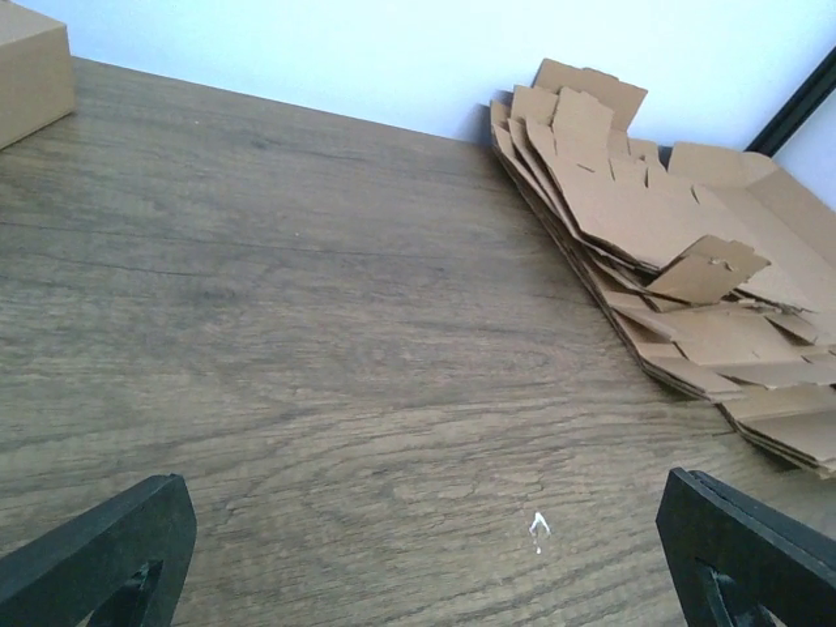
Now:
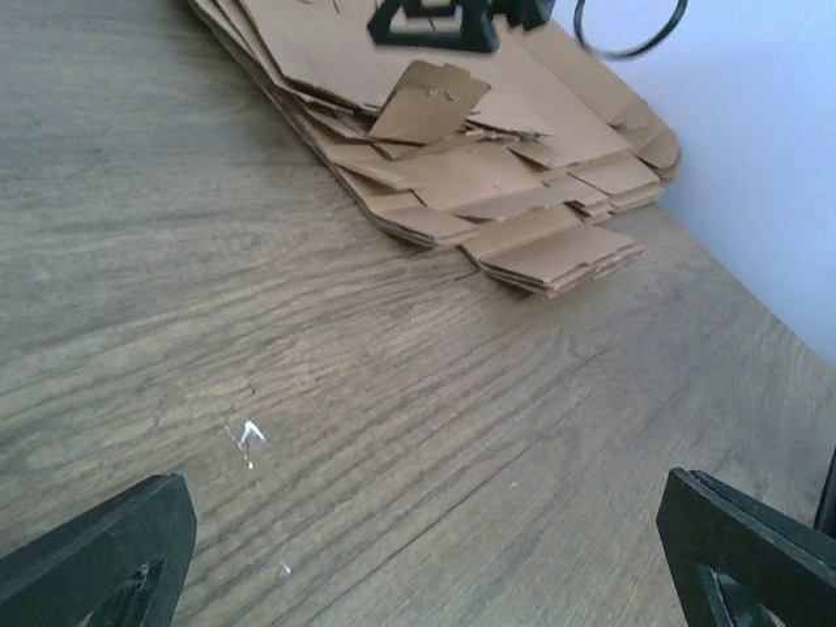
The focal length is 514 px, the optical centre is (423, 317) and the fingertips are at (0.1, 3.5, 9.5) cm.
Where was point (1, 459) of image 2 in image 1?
[379, 484]
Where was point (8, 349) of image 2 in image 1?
[386, 404]
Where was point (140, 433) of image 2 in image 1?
[462, 494]
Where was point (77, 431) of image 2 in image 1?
[423, 479]
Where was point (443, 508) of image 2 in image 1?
out of view
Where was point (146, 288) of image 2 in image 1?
[469, 381]
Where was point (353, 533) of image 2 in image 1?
out of view
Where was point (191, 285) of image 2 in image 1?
[499, 386]
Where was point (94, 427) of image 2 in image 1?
[433, 480]
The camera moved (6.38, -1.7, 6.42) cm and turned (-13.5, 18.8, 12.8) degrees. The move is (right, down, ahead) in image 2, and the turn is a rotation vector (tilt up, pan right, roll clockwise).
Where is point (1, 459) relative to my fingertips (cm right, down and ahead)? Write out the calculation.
Same point in image 1: (379, 484)
Lens distortion: small
Corrected for the turn = (379, 484) rotated by (13.5, -18.8, -12.8) degrees = (232, 390)
Shift in x = 232 - 1 = 231 px
Pixels from centre = 232 - 423 = -191 px
Depth = (focal length * move right - pixels from centre * move ahead) / shift = (514 * 6.38 - (-191) * 6.42) / 231 = (3279.32 - (-1226.22)) / 231 = 4505.54 / 231 = 19.5 cm
Right of the camera ~ -16.3 cm
Down from the camera ~ 5.4 cm
Offset = (right, down, depth) - fingertips = (-16.3, 5.4, 19.5) - (0.1, 3.5, 9.5) = (-16.4, 1.9, 10.0) cm
Would the fingertips close on that exact spot? no
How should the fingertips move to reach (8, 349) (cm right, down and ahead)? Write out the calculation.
Same point in image 1: (386, 404)
Lens distortion: small
Corrected for the turn = (386, 404) rotated by (13.5, -18.8, -12.8) degrees = (217, 310)
Shift in x = 217 - 8 = 209 px
Pixels from centre = 217 - 423 = -206 px
Depth = (focal length * move right - pixels from centre * move ahead) / shift = (514 * 6.38 - (-206) * 6.42) / 209 = (3279.32 - (-1322.52)) / 209 = 4601.84 / 209 = 22.0 cm
Right of the camera ~ -18.0 cm
Down from the camera ~ 1.4 cm
Offset = (right, down, depth) - fingertips = (-18.0, 1.4, 22.0) - (0.1, 3.5, 9.5) = (-18.1, -2.1, 12.5) cm
Would the fingertips close on that exact spot? no
